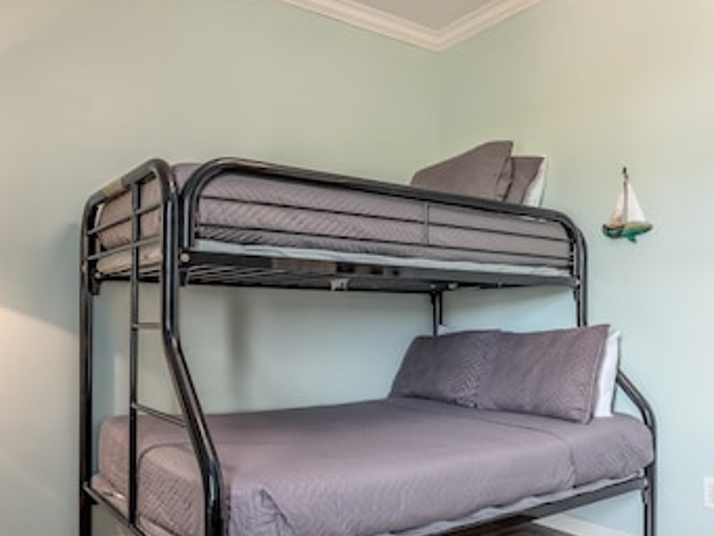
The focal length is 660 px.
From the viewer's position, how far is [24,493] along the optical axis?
238 centimetres

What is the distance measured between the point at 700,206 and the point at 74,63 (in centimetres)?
239

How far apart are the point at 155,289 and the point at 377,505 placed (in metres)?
1.46

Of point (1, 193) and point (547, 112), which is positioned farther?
point (547, 112)

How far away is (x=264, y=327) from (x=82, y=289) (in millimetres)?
788

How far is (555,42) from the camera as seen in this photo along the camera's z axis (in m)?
3.03

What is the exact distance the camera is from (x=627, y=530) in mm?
2563

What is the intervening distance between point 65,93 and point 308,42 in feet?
3.81

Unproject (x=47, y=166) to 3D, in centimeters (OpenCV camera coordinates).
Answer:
(-114, -36, 252)

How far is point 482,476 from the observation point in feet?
6.02

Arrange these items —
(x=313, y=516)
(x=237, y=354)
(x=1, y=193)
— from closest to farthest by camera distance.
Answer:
(x=313, y=516) < (x=1, y=193) < (x=237, y=354)

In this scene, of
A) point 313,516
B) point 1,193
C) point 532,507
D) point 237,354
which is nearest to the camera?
point 313,516

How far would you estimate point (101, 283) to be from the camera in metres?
2.54

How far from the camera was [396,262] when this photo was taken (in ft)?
6.83

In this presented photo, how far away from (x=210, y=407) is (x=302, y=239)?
1.22 metres

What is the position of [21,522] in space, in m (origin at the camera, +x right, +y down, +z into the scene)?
(-1.20, 0.92, 2.37)

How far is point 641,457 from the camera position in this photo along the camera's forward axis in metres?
2.34

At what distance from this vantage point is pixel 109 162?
2.65 metres

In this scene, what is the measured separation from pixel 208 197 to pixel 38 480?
1395mm

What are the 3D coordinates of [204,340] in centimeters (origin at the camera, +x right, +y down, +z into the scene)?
(-64, 31, 280)

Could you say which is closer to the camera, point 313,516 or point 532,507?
point 313,516

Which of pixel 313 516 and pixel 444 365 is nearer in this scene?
pixel 313 516

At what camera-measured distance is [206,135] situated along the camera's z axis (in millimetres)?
2901
